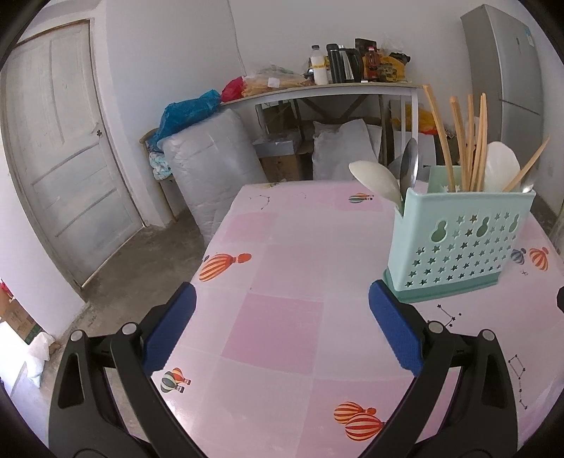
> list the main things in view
A utensil holder with spoons and wooden sticks on a pink table, a cluttered table behind, a door, a grey cabinet, plastic bags and the gripper's fingers.
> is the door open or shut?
shut
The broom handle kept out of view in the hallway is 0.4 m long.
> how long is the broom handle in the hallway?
0.4 m
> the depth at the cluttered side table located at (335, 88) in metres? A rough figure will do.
Approx. 0.84 m.
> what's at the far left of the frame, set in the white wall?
a white door
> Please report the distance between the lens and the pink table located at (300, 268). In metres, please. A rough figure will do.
Approx. 0.30 m.
